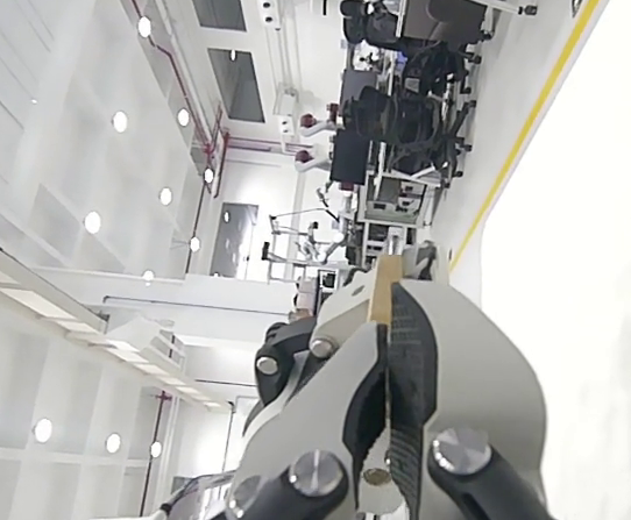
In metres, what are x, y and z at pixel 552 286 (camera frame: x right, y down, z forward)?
(0.191, 0.019, 0.433)

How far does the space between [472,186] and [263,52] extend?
11.606 feet

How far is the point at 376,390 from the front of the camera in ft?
0.354

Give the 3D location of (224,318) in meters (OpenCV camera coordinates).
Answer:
(-0.837, 0.527, 5.344)

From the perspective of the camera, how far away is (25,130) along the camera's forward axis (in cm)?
440.7

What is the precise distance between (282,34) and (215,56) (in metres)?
0.986

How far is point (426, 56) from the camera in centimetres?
469.1

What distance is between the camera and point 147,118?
646.7cm

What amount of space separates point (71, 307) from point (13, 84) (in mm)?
1691

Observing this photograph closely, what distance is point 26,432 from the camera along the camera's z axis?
4.735m

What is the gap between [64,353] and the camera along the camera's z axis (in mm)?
5330

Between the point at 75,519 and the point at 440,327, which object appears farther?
the point at 75,519

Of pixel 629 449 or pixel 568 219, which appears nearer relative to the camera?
pixel 629 449

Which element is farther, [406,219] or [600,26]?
[406,219]

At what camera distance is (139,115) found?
6387 millimetres

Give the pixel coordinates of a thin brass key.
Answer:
(383, 290)

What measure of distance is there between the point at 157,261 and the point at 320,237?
6.291 feet

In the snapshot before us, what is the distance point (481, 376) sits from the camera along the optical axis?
0.310 feet
